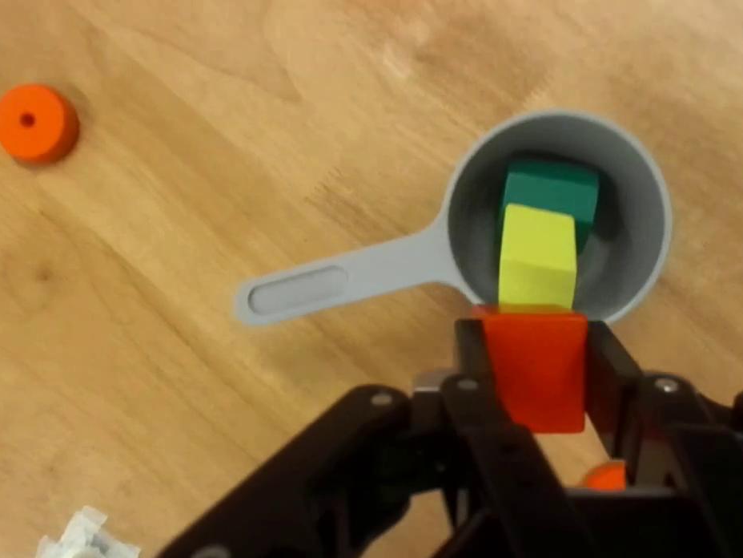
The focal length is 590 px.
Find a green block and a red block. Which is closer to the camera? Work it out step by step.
Green block: at (552, 190), depth ≈ 23.8 cm
Red block: at (537, 374), depth ≈ 16.0 cm
Compare the depths: 16.0 < 23.8
Answer: red block
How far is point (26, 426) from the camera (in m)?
0.287
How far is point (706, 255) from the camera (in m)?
0.276
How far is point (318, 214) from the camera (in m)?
0.284
